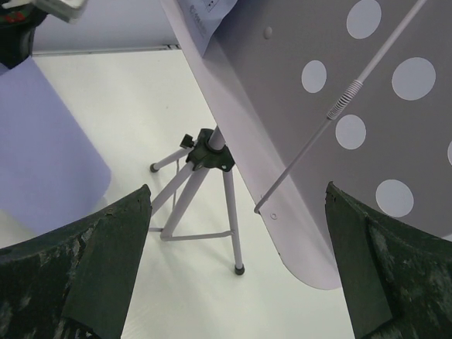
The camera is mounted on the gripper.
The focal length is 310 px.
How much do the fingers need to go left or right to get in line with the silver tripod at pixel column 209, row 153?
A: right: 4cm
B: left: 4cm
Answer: B
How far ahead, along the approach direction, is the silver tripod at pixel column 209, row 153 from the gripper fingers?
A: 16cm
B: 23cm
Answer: A
